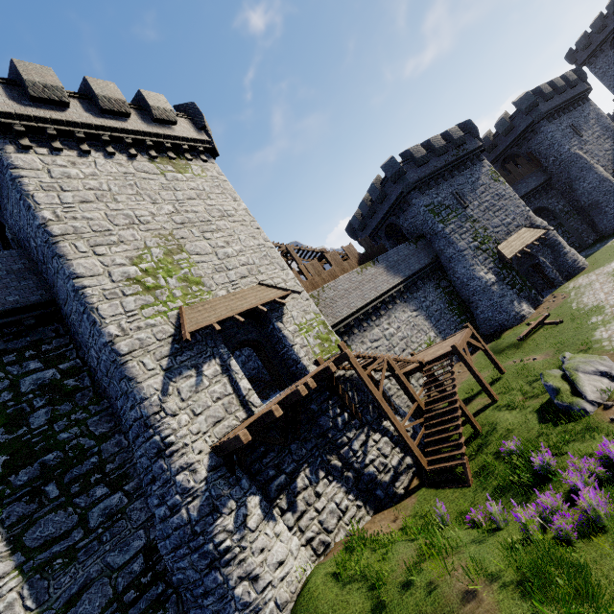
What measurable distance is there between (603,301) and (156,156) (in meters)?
26.2

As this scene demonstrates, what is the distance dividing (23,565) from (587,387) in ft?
61.3

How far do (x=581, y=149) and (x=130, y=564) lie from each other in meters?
48.5

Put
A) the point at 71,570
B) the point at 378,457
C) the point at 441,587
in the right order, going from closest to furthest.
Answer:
the point at 441,587 → the point at 71,570 → the point at 378,457

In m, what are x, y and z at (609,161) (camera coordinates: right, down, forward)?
(32.44, -15.58, 32.91)

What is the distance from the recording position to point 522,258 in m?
27.0

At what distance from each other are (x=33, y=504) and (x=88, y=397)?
11.0 ft

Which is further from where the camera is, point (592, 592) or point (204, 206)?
point (204, 206)

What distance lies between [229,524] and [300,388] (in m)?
4.36

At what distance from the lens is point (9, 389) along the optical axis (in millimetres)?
10211

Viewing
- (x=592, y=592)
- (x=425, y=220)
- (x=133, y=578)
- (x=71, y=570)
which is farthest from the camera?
(x=425, y=220)

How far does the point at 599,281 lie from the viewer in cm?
2153

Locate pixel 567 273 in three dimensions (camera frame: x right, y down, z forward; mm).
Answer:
(22550, -2865, 26578)

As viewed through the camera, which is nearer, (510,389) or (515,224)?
(510,389)

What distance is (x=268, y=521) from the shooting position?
9.70 meters

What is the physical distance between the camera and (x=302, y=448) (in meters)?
12.4

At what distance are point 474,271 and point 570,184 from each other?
20193 millimetres

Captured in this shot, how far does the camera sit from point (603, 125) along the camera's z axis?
34.7m

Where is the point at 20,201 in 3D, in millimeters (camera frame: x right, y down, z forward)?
(-10254, -3761, 10992)

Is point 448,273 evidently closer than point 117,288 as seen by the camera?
No

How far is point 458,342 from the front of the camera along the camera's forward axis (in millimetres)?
15617

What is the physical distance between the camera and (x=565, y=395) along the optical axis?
11.2 meters

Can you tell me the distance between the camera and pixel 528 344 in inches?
754
